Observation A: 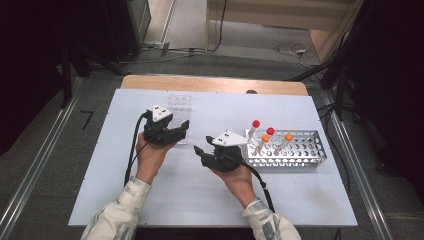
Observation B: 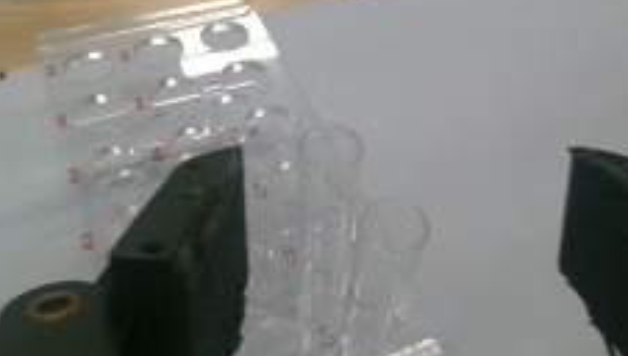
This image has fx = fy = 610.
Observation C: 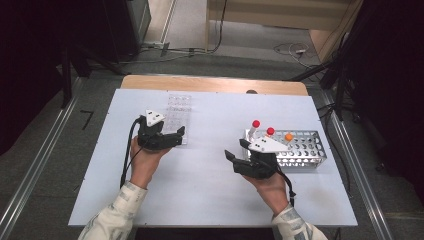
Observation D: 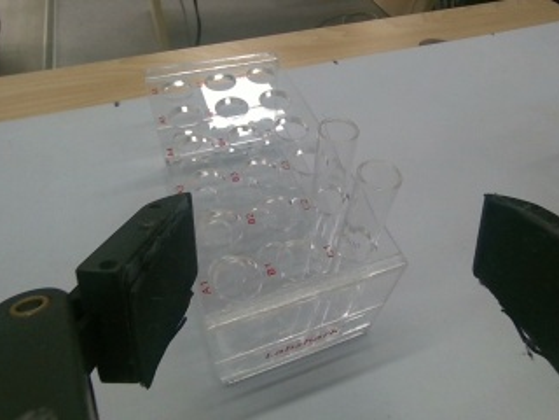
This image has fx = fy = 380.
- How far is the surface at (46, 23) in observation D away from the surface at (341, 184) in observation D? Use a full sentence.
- The segment joining the surface at (46, 23) in observation D and the surface at (341, 184) in observation D has a length of 211.9 centimeters.
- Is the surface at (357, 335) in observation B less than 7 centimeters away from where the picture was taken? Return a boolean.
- false
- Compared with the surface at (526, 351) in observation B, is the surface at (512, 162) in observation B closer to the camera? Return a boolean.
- false
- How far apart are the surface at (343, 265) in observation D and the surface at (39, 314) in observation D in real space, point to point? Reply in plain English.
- Straight-line distance, the surface at (343, 265) in observation D to the surface at (39, 314) in observation D: 10.3 centimeters.
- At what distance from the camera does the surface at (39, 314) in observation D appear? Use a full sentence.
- The surface at (39, 314) in observation D is at a depth of 5.9 centimeters.
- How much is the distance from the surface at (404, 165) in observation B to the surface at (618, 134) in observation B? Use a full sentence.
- The surface at (618, 134) in observation B lies at a distance from the surface at (404, 165) in observation B of about 11.4 centimeters.
